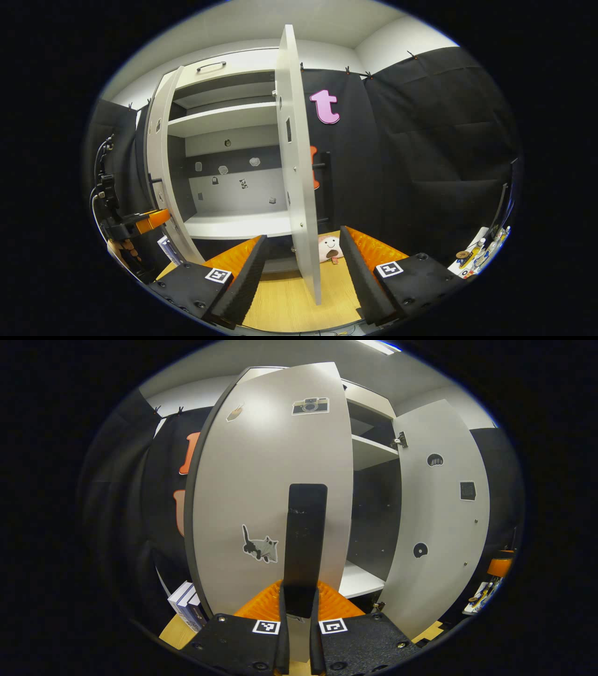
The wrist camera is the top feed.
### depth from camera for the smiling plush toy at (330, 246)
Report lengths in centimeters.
The smiling plush toy at (330, 246) sits about 66.9 centimeters away.

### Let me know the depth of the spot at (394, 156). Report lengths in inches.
Roughly 34.7 inches.

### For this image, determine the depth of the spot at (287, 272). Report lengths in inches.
The depth is 21.6 inches.

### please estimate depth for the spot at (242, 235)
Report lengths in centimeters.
Roughly 43.9 centimeters.

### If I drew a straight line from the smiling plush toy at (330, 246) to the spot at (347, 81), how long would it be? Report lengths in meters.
Looks like 1.254 meters.

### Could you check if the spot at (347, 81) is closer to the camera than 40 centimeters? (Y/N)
N.

